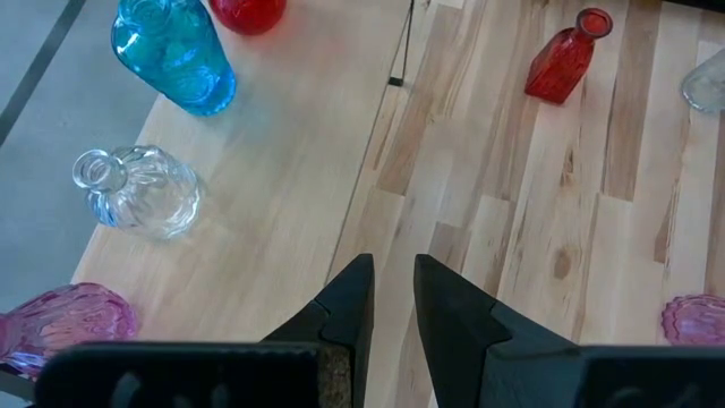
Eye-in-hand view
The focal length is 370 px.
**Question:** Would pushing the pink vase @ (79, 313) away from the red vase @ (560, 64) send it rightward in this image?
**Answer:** no

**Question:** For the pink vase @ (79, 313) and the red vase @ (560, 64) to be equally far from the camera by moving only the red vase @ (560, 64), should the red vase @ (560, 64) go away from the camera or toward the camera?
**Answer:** toward the camera

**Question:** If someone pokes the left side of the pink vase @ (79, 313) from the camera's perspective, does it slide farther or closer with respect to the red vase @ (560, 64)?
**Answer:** closer

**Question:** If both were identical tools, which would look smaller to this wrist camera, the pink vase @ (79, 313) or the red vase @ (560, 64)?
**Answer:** the red vase

